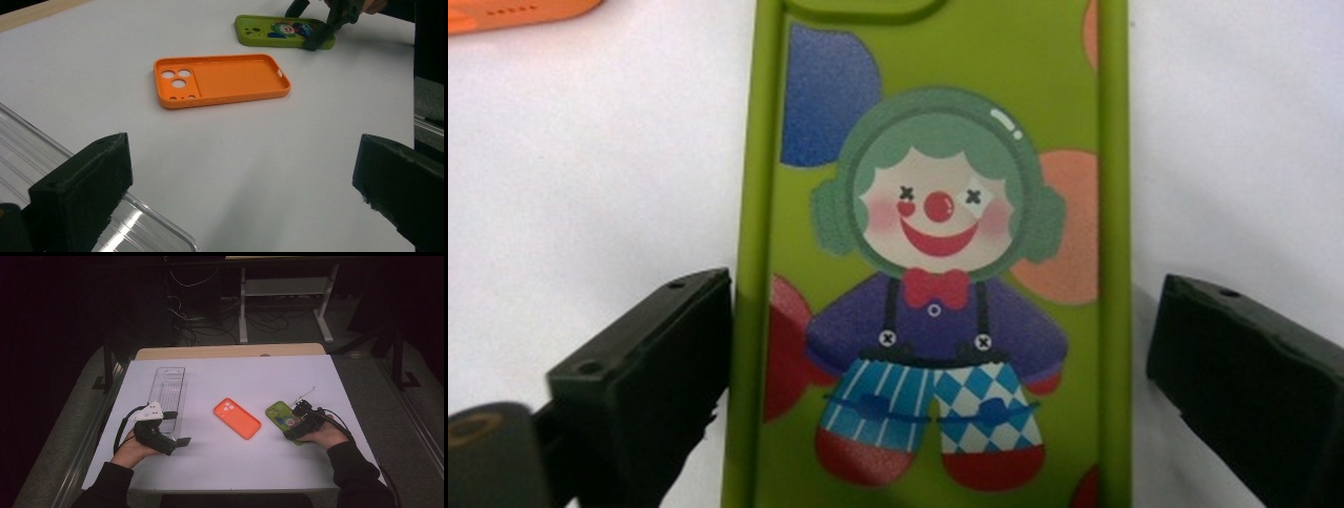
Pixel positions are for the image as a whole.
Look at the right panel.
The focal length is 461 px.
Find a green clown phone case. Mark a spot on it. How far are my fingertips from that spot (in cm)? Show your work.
Where the fingertips would meet: pixel (932, 281), depth ≈ 11.2 cm
Green clown phone case: pixel (934, 263), depth ≈ 8.6 cm
Forward = object depth - fingertip depth = 8.6 - 11.2 = -2.6 cm
Right of the fingertips ≈ -0.2 cm
Down from the fingertips ≈ -0.5 cm
Straight-line distance = √(forward² + right² + down²) = √((-2.6)² + (-0.2)² + (-0.5)²) = 2.7 cm
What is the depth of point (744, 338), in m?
0.081
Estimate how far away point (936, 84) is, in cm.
8.9
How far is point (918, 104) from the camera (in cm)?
8.9
